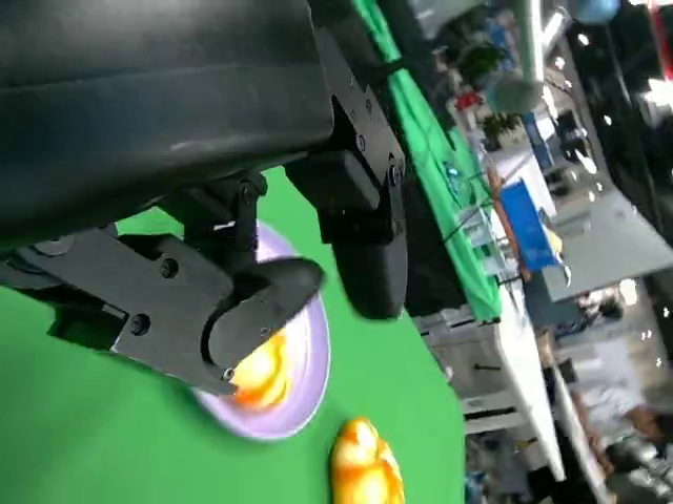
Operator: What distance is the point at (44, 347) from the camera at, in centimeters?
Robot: Approximately 22.9 cm.
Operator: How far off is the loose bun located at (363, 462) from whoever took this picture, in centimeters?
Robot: 39.1 cm from the camera.
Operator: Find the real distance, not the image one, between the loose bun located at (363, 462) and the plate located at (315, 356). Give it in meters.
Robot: Around 0.110 m, point to point.
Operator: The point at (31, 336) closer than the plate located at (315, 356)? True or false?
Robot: True.
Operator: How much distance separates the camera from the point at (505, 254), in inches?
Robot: 42.1 in, roughly.
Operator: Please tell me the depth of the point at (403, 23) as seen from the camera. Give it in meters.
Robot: Depth: 1.040 m.
